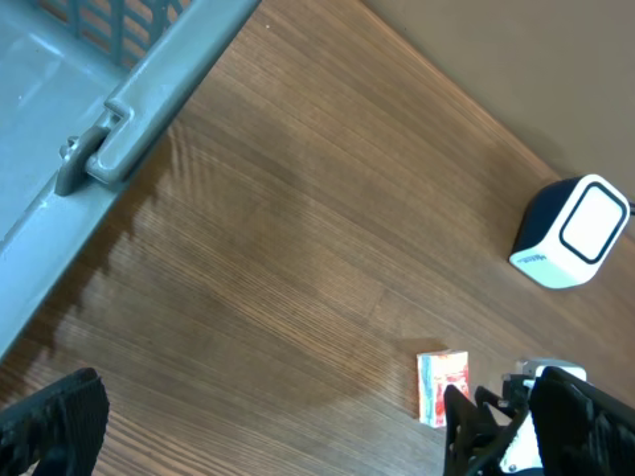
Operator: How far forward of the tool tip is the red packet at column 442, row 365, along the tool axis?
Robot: Around 275 millimetres to go.
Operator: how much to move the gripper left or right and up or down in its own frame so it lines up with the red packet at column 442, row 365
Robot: It's 126 millimetres to the right and 245 millimetres down.
